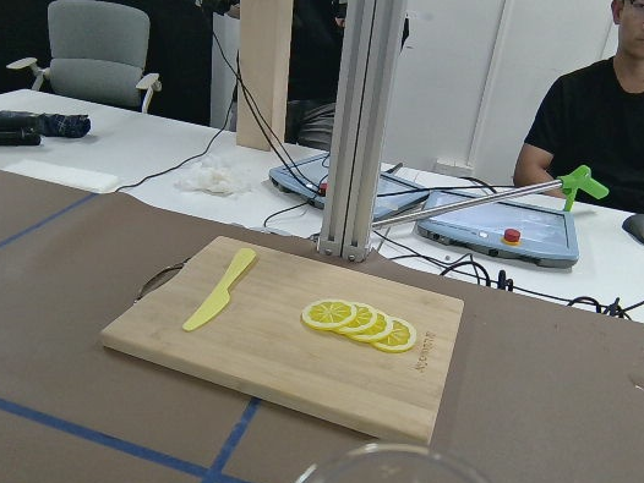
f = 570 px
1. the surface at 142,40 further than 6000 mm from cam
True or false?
false
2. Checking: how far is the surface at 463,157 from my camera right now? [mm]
2612 mm
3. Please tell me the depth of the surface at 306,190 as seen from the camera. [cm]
115.8 cm
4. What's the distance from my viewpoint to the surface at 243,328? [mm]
584 mm
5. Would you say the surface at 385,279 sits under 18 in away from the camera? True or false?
false
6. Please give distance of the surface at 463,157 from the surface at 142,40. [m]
1.535 m
